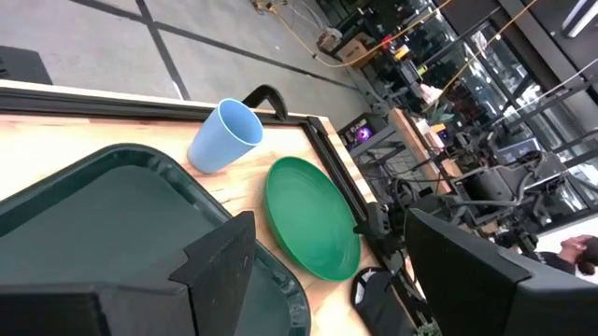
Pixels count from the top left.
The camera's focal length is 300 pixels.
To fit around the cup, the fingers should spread 7cm.
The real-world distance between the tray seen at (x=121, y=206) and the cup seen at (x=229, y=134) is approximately 15cm.
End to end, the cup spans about 12cm.
